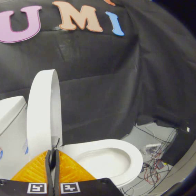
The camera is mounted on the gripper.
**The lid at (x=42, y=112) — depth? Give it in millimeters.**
approx. 120 mm

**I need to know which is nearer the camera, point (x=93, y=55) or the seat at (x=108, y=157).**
the seat at (x=108, y=157)

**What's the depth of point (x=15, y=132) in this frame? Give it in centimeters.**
approx. 23.1 cm

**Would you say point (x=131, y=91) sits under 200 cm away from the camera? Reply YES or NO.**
YES

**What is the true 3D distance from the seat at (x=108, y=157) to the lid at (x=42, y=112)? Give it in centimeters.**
approx. 49.8 cm

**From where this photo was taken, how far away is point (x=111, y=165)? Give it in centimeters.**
approx. 44.5 cm

